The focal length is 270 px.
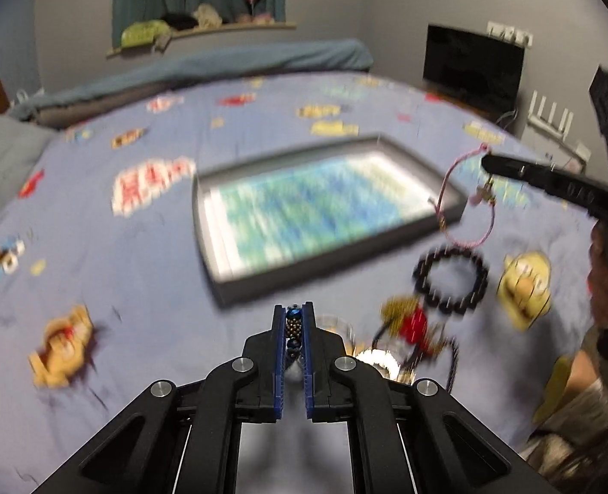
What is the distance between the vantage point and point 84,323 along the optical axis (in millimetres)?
185

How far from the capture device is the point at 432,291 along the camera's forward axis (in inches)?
8.53

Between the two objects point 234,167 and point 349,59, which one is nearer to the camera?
point 234,167

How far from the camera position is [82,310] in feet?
0.644

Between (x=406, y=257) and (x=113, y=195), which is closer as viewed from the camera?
(x=406, y=257)

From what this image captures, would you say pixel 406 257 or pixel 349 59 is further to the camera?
pixel 349 59

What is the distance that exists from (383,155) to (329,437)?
39.0 cm

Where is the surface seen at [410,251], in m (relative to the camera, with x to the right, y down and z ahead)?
(0.108, 0.005, 0.255)

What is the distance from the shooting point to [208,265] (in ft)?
0.676

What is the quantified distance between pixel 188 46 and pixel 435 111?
6.526ft

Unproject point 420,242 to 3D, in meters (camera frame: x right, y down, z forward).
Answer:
(0.124, -0.004, 0.262)

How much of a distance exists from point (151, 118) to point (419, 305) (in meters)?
0.811

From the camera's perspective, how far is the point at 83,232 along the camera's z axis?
27.5 cm

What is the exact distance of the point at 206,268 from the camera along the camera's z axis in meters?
0.246

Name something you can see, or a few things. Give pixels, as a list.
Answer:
- cord bracelet (466, 205)
- black bead bracelet (451, 278)
- white ring ornament (376, 360)

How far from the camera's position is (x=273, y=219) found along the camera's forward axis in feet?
0.970

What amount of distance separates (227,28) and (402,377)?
2463mm

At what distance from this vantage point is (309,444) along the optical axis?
14.1 cm
